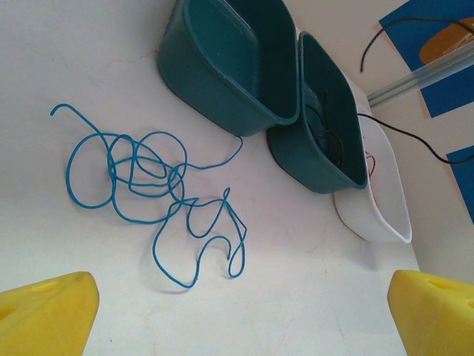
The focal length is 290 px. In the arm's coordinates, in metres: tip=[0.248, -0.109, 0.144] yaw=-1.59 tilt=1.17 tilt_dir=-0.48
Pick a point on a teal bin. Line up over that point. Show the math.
Teal bin: at (227, 55)
Where the gripper would land: (85, 313)
Error right in the picture ≈ 0.098 m
Error up in the picture ≈ 0.312 m
Picture right, in the arm's axes = (cos(yaw), sin(yaw)) = (cos(-1.59), sin(-1.59)) = (-0.019, -1.000)
Picture up, in the arm's axes = (-sin(yaw), cos(yaw)) = (1.000, -0.019)
Move = error right · picture right + error up · picture up = 0.098 · (-0.019, -1.000) + 0.312 · (1.000, -0.019) = (0.310, -0.104) m
New position = tip + move = (0.248, -0.109) + (0.310, -0.104) = (0.558, -0.213) m
Distance to move = √(0.310² + (-0.104)²) = 0.327 m
Lined up before moving (within 0.02 m)? 0.327 ≥ 0.02, so no
